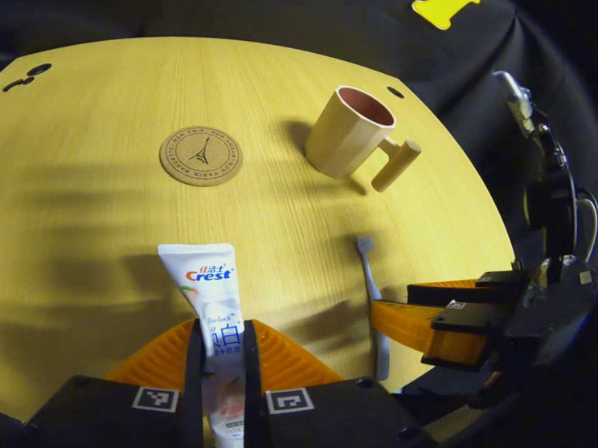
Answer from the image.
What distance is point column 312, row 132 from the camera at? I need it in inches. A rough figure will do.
12 inches

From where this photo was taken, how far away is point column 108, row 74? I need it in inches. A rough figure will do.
10 inches

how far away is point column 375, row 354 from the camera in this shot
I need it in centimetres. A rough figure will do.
23 centimetres

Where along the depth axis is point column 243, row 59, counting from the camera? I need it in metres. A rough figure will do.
0.40 metres

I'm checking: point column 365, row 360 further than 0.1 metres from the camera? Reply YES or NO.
YES

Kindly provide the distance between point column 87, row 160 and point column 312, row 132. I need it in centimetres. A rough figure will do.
26 centimetres

